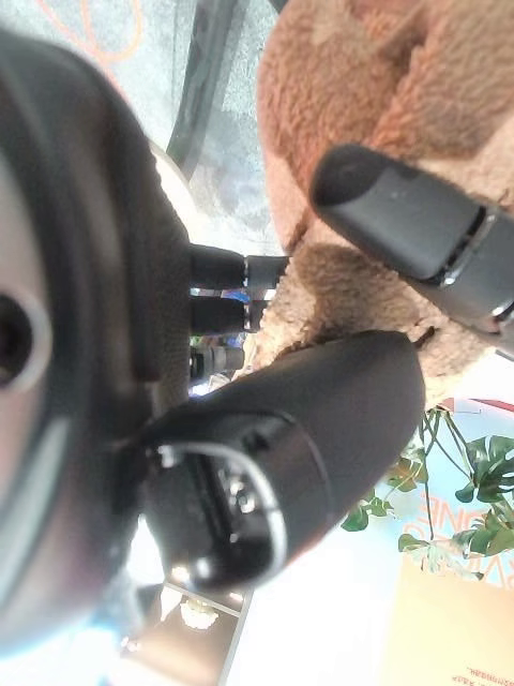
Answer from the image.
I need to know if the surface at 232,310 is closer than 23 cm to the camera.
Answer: Yes.
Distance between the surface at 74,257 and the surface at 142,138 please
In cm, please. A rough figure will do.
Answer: Approximately 3 cm.
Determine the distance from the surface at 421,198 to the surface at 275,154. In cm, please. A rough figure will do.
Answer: Approximately 5 cm.
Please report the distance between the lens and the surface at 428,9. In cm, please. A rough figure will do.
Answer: Approximately 9 cm.
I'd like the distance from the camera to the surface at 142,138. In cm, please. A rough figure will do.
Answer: Approximately 6 cm.
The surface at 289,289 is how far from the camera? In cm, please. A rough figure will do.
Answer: Approximately 10 cm.
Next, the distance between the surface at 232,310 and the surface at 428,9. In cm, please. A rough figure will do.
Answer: Approximately 12 cm.
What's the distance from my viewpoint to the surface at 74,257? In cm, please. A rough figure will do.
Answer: Approximately 5 cm.
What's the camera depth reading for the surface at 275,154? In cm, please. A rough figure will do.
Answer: Approximately 10 cm.
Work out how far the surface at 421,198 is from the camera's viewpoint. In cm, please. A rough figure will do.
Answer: Approximately 7 cm.
